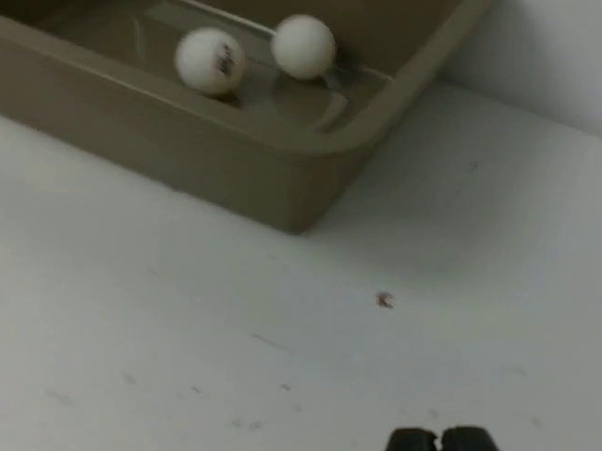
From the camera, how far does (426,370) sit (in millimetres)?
403

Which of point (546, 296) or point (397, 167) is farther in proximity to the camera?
point (397, 167)

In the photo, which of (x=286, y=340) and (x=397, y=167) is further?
(x=397, y=167)

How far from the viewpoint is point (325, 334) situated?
0.417 metres

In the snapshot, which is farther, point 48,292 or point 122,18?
point 122,18

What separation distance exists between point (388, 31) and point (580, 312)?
0.228 m

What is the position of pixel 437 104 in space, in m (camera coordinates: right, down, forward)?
(0.091, -0.081, 0.560)

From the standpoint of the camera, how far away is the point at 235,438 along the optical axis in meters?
0.373

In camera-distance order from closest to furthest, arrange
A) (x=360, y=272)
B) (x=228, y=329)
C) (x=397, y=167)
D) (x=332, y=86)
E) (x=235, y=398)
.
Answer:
(x=235, y=398), (x=228, y=329), (x=360, y=272), (x=397, y=167), (x=332, y=86)

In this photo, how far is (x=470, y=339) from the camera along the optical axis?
41.8 centimetres

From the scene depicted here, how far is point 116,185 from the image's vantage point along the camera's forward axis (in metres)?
0.485

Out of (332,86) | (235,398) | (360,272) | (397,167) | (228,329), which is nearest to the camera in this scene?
(235,398)

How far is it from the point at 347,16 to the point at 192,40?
0.342 feet

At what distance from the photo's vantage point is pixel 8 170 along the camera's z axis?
489 mm

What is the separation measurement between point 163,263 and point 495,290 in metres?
0.175

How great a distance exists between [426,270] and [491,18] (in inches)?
7.35

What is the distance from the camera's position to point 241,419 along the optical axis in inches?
14.98

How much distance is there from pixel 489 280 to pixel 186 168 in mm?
171

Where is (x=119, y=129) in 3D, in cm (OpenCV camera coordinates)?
(-9.1, -4.8, 44.8)

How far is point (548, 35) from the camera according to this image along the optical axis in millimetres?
523

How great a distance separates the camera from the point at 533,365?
0.408m

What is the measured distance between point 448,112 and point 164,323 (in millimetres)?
248

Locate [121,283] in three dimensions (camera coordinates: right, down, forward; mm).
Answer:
(-89, 29, 434)
